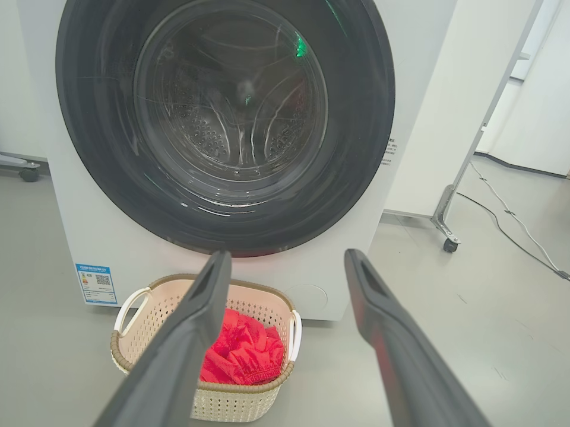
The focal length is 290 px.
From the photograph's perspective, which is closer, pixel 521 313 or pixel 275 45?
pixel 275 45

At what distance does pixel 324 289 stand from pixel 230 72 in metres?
0.43

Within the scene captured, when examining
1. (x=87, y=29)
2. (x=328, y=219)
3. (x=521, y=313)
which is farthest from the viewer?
(x=521, y=313)

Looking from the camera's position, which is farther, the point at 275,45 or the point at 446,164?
the point at 446,164

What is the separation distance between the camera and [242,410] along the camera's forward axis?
40.4 cm

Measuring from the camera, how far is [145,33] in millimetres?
341

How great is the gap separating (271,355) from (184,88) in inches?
17.06

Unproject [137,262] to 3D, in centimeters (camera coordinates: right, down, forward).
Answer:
(-26.5, 8.8, 51.7)

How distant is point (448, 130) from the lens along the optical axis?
0.86 meters

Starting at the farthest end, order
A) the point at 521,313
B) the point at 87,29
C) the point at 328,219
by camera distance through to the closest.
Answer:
the point at 521,313 > the point at 328,219 > the point at 87,29

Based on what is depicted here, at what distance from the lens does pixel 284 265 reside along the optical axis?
0.55 meters

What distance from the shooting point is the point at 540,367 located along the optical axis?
0.59 meters

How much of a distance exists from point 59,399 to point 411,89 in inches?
27.21

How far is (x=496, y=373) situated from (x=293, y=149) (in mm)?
588

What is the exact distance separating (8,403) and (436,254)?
3.322 feet

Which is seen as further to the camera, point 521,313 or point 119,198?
point 521,313

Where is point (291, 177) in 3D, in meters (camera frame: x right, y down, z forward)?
(0.011, -0.058, 0.455)

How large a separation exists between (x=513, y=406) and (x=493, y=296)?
1.063ft

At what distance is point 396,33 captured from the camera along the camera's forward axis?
0.38 meters

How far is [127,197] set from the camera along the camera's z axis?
0.41m

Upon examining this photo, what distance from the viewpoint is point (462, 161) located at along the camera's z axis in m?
0.91

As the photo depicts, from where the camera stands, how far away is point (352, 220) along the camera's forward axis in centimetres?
51.3

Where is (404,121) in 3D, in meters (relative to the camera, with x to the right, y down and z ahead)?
(0.182, -0.140, 0.435)
